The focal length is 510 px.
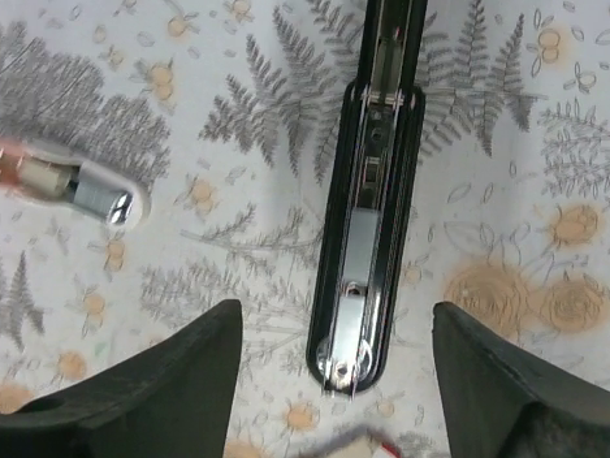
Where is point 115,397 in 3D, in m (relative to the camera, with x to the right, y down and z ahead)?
(-0.029, 0.026, 0.079)

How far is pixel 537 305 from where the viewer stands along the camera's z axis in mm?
239

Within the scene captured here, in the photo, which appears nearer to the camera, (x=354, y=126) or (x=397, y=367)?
(x=354, y=126)

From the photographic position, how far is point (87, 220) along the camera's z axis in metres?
0.284

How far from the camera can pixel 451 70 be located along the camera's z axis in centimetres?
22.8

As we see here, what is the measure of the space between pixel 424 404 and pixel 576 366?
0.079m

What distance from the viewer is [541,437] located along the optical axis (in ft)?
0.217

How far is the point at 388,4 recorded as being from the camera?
203mm

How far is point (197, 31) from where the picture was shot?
251 mm

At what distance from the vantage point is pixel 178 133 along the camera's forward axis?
0.263m

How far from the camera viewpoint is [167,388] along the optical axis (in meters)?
0.087

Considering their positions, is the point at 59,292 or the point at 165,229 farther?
the point at 59,292

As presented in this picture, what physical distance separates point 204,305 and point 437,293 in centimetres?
12.4

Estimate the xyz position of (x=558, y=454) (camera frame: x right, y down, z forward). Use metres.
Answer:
(0.032, 0.029, 0.061)

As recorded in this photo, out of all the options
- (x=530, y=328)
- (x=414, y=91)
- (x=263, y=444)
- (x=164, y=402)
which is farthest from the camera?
(x=263, y=444)

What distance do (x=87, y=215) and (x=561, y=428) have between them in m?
0.270

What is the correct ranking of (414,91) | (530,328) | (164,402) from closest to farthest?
1. (164,402)
2. (414,91)
3. (530,328)

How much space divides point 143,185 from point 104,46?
71 mm

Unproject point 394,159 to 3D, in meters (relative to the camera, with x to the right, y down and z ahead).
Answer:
(0.038, -0.029, 0.214)

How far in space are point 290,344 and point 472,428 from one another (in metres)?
0.177

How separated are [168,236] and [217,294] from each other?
0.133 ft

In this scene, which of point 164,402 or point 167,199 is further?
point 167,199

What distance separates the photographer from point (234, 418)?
288 mm
